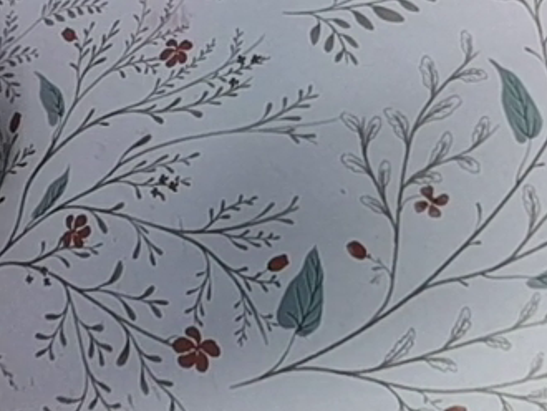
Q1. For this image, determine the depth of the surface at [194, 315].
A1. The camera is 22.4 cm from the surface at [194, 315].

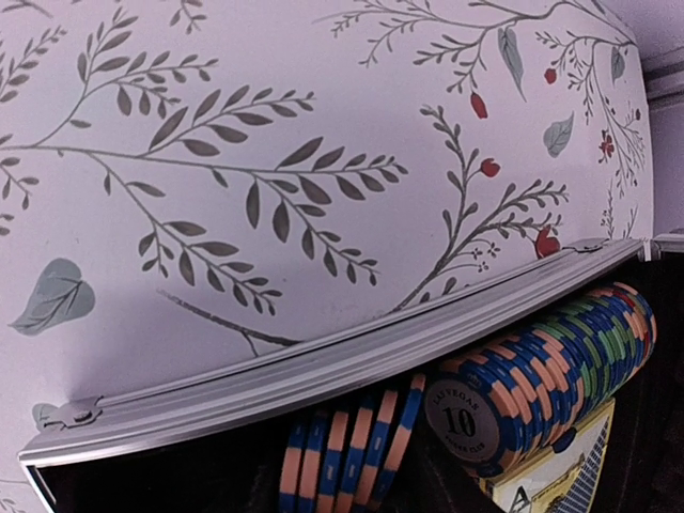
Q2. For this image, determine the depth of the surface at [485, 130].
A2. The camera is 12.0 cm from the surface at [485, 130].

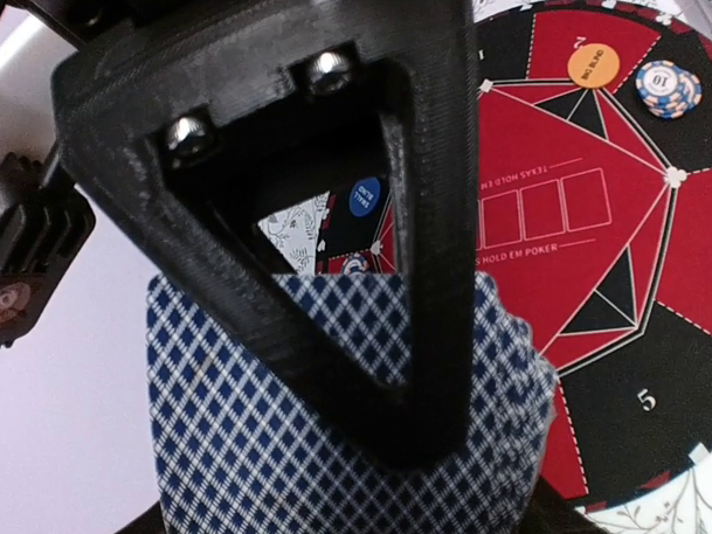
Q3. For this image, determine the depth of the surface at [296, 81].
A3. The camera is 4.8 cm from the surface at [296, 81].

